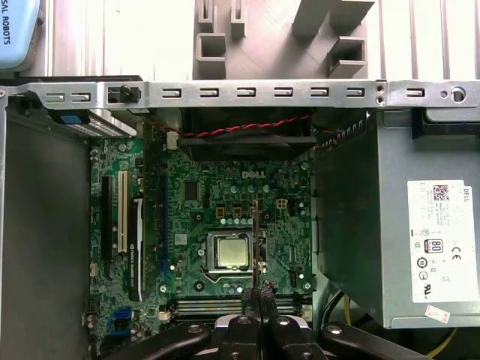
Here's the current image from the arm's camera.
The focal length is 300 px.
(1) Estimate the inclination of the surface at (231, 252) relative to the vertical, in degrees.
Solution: 89
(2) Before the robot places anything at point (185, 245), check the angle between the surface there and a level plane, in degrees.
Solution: 1
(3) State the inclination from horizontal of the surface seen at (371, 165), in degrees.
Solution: 90
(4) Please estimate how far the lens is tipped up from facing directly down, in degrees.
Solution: 4
